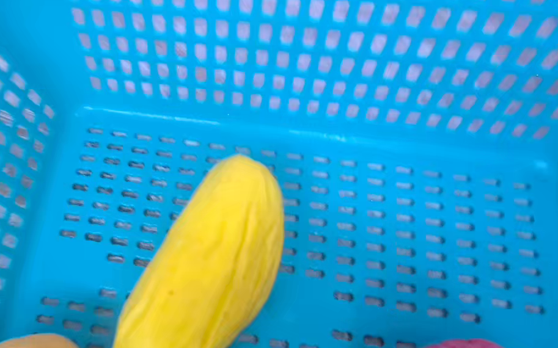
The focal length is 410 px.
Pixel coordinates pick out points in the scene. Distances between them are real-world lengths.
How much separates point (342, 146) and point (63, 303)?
0.18 meters

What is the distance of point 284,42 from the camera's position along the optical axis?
21.4cm

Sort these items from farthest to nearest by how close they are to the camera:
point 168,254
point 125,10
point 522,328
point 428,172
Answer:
point 428,172, point 522,328, point 125,10, point 168,254

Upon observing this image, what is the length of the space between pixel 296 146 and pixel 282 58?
0.05 meters

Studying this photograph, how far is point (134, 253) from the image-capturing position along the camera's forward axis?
214mm

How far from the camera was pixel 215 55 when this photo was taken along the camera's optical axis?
0.711 feet

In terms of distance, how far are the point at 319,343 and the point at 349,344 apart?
0.047 ft

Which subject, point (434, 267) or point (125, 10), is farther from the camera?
point (434, 267)

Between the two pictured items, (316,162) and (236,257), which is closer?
(236,257)

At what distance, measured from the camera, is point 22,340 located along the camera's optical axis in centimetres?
15.3

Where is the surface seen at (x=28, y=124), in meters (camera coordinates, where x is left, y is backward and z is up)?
(0.139, -0.206, 0.026)

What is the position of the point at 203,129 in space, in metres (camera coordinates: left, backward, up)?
(0.048, -0.249, 0.025)

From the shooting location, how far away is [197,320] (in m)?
0.16

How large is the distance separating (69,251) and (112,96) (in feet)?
0.30

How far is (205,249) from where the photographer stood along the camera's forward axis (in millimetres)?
169

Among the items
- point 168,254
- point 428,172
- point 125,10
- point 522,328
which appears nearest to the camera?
point 168,254

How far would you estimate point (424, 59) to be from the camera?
0.22 metres

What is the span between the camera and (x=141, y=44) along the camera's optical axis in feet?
0.70

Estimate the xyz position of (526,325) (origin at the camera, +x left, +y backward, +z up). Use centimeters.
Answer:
(-11.7, -23.2, -7.1)

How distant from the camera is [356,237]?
9.32 inches

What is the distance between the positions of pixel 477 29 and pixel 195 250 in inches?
5.95
